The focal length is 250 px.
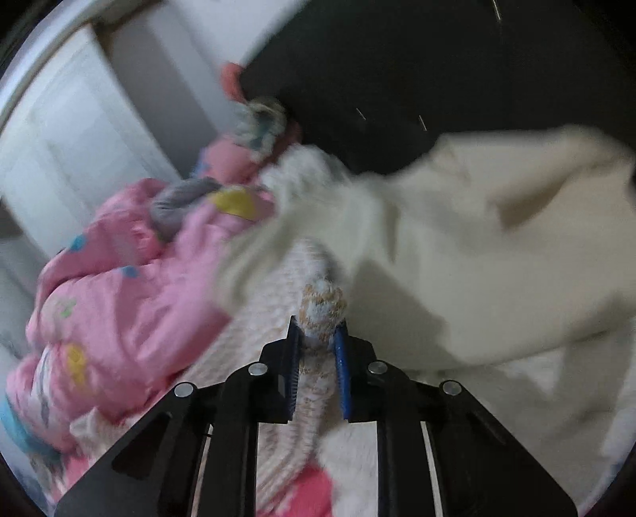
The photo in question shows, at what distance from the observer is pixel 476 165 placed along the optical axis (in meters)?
0.174

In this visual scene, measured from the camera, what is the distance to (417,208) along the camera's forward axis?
0.783 ft

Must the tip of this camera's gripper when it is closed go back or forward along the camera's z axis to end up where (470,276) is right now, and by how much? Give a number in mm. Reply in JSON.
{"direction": "forward", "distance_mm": 25}

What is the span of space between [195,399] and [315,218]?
300mm

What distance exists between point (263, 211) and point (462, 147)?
33.8cm

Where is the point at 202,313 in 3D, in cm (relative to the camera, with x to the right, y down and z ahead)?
(-16.2, 7.0, 31.7)

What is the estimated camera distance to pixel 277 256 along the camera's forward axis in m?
0.319

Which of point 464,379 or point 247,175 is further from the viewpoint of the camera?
point 247,175

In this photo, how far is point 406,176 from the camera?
314 millimetres

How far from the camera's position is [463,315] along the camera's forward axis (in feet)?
0.481

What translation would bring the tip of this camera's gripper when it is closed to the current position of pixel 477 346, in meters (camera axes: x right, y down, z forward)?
(0.107, 0.018, 0.001)

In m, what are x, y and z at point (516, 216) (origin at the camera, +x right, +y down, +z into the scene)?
(0.153, -0.037, 0.139)

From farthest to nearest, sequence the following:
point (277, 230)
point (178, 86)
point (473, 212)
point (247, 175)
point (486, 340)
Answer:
point (178, 86), point (247, 175), point (277, 230), point (473, 212), point (486, 340)

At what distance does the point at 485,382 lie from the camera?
0.392 feet

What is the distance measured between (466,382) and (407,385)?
0.099m

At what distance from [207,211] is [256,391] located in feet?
1.356

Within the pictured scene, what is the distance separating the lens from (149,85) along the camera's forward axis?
1.274 m

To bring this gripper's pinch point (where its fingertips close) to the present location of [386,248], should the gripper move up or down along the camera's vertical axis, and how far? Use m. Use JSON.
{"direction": "up", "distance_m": 0.051}

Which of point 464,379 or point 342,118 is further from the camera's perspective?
point 342,118

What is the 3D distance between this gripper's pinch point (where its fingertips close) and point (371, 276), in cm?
9.6

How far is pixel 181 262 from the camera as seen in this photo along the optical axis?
0.416m

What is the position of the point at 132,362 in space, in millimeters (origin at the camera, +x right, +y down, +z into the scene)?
(-310, 165, 304)

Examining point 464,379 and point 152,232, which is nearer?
point 464,379

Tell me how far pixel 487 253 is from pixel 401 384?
13.7 cm

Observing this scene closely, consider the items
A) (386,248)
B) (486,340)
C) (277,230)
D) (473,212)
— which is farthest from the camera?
(277,230)

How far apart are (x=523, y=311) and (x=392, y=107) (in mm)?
354

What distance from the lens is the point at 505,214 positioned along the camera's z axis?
14.7 cm
